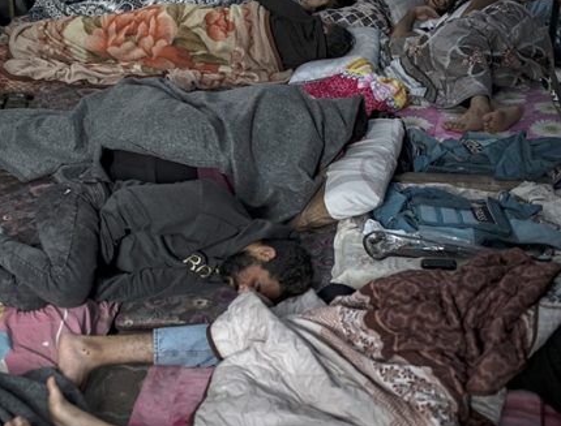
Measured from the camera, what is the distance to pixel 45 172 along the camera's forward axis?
294 cm

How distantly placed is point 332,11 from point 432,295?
313 centimetres

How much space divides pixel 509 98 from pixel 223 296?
225 cm

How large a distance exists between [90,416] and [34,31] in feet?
10.1

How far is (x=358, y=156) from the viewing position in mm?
2969

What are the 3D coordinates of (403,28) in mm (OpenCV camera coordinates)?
(740, -1110, 4461)

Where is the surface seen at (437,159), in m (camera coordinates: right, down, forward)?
(0.68, -0.23, 3.18)

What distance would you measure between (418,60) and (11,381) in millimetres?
2845

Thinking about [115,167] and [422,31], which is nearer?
[115,167]

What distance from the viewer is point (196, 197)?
2484 mm

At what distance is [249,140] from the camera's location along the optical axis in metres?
2.86

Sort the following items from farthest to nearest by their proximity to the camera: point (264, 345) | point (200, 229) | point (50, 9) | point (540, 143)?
point (50, 9)
point (540, 143)
point (200, 229)
point (264, 345)

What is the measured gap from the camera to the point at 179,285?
2.40 m

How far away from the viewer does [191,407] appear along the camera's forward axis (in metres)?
1.90

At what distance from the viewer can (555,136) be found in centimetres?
346

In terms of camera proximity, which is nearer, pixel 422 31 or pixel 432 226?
pixel 432 226

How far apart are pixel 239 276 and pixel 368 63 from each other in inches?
78.9

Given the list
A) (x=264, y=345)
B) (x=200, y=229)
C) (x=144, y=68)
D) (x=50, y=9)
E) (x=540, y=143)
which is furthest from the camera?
(x=50, y=9)

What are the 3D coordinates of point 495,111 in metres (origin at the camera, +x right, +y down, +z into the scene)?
(1.03, -0.48, 3.54)

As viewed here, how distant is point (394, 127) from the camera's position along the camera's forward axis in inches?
127

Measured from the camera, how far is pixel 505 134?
350cm

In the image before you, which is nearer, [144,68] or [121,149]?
[121,149]

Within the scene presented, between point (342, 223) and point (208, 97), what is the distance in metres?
0.83
